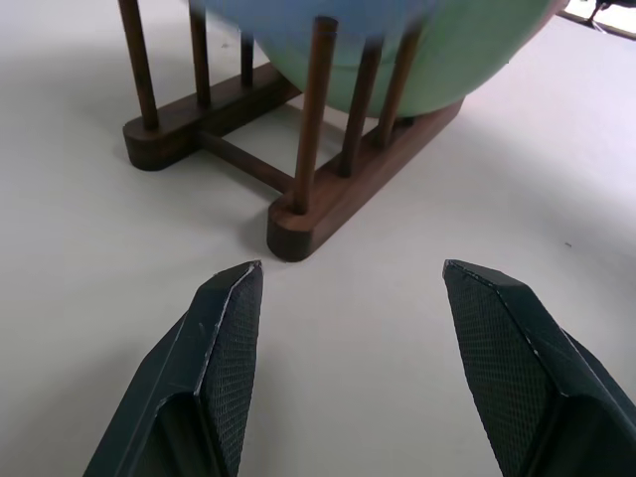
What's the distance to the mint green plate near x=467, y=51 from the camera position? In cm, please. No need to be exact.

Maybe 18 centimeters.

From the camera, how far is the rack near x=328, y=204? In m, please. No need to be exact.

Its depth is about 0.18 meters.

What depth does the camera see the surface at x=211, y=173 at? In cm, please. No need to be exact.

Depth: 21 centimeters.

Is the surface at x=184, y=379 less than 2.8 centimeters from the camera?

no

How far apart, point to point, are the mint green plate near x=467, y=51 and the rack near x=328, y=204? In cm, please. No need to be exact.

About 10 centimeters, straight-line.

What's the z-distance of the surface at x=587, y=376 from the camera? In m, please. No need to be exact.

The surface at x=587, y=376 sits about 0.06 meters away.

